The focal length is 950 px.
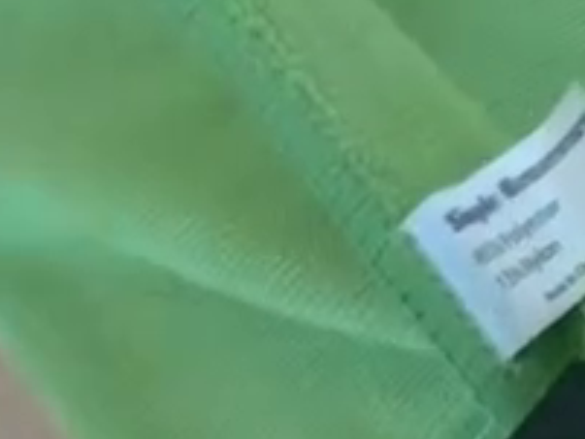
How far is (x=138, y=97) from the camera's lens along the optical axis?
240 millimetres

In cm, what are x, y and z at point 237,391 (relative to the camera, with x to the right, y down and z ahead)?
(-1.2, 3.9, 22.3)

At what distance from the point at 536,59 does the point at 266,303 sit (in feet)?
0.277

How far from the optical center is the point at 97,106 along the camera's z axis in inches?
9.52

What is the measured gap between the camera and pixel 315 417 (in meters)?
0.216

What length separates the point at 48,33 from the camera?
249mm

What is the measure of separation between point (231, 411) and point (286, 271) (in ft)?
0.112

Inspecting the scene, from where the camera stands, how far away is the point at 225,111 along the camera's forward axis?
0.766ft

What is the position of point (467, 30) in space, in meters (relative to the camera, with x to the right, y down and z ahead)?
(0.042, -0.045, 0.225)

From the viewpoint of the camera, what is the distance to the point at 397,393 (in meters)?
0.210

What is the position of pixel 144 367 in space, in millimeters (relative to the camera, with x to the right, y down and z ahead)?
(-32, 34, 230)

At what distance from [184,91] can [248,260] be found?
0.044 metres

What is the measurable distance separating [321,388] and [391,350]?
0.72 inches

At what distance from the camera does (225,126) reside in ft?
0.763

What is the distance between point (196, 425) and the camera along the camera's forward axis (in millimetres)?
224

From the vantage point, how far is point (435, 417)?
0.677 ft
